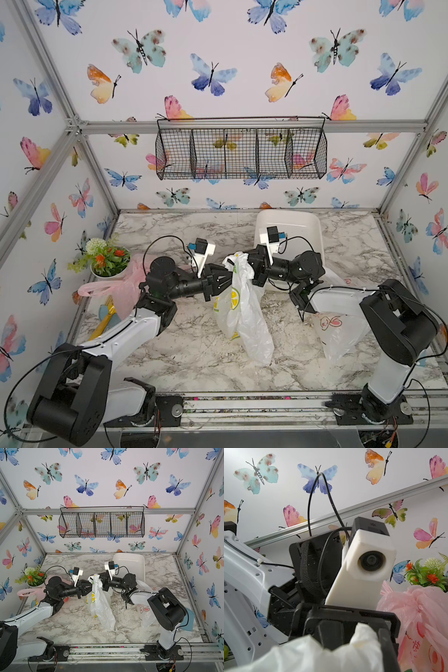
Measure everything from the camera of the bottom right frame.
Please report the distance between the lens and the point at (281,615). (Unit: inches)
About 9.3 in from the camera.

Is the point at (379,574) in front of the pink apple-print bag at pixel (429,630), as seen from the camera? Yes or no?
yes

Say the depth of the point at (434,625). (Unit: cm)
About 31.3 cm from the camera.

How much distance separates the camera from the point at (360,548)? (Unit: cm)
Around 10.2 cm.

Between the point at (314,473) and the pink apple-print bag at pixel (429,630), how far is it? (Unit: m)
Straight line: 0.579 m.

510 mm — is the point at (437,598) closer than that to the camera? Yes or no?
yes

